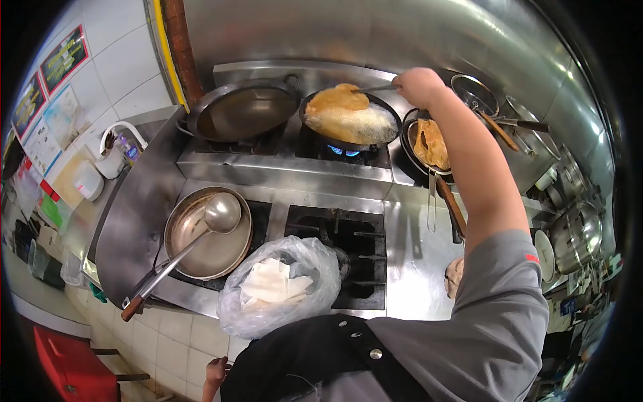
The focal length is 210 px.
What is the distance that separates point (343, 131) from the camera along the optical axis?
0.580 m

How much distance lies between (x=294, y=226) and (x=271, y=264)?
13.7 cm

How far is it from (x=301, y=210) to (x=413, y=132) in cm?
48.2

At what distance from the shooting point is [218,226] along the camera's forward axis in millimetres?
584

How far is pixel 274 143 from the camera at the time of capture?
651 millimetres

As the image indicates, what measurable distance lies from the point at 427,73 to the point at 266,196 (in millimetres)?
580

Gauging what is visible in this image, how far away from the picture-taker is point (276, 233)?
0.615 metres

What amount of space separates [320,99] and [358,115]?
0.177 metres

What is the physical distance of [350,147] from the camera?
0.591 m

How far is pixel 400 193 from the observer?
69.9 cm

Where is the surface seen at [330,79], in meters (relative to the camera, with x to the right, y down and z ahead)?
(0.079, -0.604, 0.848)

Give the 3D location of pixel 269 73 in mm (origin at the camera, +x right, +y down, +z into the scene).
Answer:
(-183, -547, 708)

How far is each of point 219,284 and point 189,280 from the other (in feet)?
0.334

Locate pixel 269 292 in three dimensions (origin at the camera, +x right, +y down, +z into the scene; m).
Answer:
(-0.107, 0.209, 0.462)

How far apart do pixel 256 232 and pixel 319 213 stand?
0.208 meters

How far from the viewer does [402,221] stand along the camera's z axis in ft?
2.109

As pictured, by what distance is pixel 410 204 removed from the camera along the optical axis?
68.6cm

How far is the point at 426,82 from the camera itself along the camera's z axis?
27.7 centimetres
